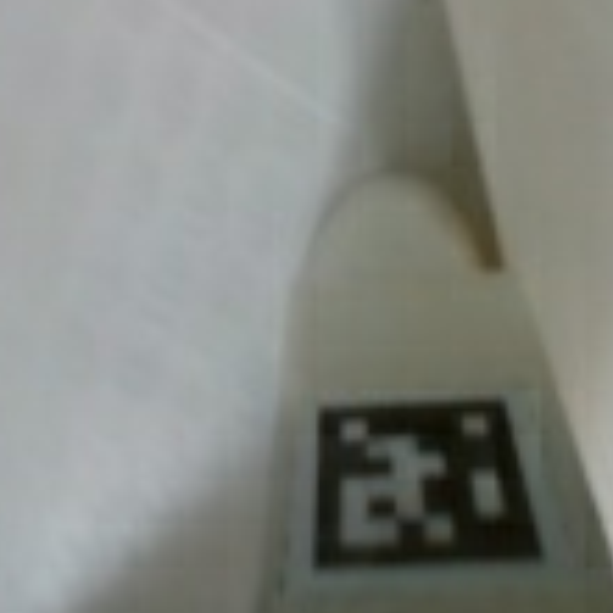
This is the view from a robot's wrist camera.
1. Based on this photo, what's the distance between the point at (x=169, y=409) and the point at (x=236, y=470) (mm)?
Just about 13 mm.
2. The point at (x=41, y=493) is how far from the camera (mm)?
Its depth is about 158 mm.
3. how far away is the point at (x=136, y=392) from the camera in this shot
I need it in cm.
It's about 15.3 cm away.
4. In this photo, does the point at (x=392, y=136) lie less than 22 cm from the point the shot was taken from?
Yes
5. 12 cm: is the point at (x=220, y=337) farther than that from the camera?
Yes
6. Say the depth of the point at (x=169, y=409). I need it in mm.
About 153 mm.
